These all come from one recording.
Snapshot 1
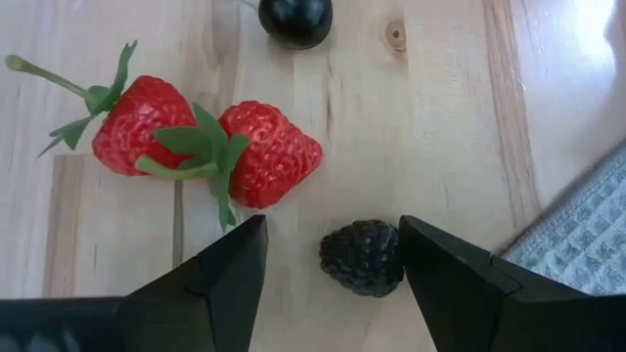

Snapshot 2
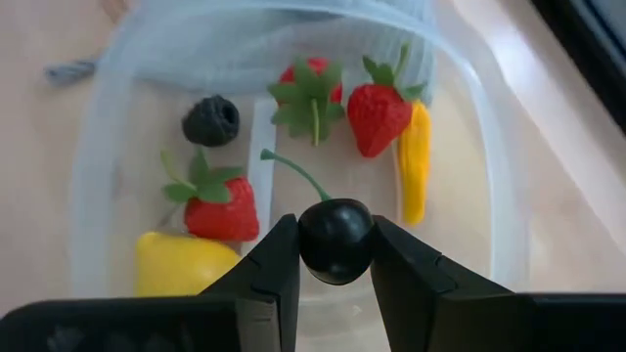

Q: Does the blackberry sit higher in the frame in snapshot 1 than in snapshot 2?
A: no
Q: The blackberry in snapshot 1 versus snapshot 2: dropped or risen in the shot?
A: dropped
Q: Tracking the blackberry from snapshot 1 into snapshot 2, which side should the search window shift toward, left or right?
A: left
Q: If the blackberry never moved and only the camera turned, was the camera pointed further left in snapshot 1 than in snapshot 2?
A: yes
